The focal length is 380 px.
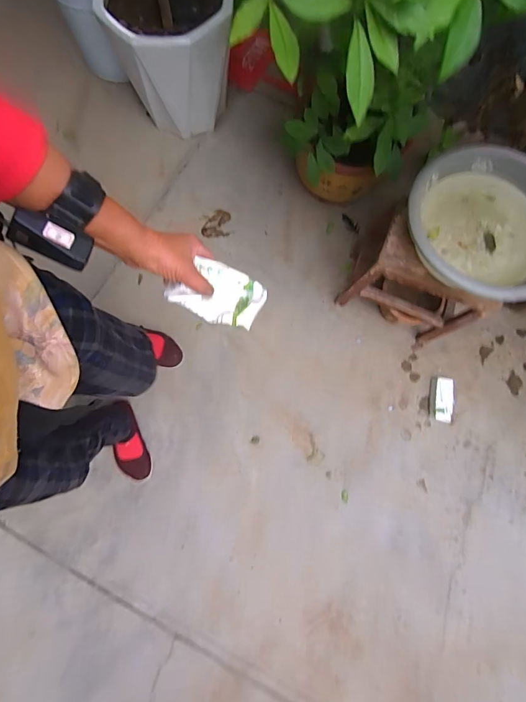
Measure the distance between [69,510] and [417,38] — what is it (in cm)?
124.9

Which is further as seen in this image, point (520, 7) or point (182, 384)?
point (182, 384)

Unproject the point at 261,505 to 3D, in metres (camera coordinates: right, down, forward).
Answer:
(-0.006, 0.433, 1.132)

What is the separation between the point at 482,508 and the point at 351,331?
24.82 inches

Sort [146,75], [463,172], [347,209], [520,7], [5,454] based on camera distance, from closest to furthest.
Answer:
1. [5,454]
2. [520,7]
3. [463,172]
4. [146,75]
5. [347,209]

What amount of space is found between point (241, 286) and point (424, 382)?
0.890 meters

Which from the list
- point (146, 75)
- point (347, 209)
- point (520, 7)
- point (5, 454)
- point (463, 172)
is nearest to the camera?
point (5, 454)

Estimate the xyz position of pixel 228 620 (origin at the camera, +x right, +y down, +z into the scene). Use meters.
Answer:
(-0.091, 0.700, 1.069)

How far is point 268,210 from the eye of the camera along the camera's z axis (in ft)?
4.244

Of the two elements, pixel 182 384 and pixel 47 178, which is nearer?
pixel 47 178

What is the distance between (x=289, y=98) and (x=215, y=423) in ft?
4.026

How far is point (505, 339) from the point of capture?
1235mm

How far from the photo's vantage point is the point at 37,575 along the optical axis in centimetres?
106.4

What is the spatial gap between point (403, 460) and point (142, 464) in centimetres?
75.6

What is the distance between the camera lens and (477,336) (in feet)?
4.034

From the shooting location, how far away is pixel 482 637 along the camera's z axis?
1.085m

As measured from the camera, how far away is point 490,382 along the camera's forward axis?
3.935 ft

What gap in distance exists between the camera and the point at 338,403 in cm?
118.7

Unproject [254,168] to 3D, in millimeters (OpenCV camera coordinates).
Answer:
(-29, -651, 1311)

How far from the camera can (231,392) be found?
1.186 metres

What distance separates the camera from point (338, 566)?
3.595 feet

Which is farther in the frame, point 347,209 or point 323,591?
point 347,209

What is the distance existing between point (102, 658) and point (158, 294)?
3.242 ft
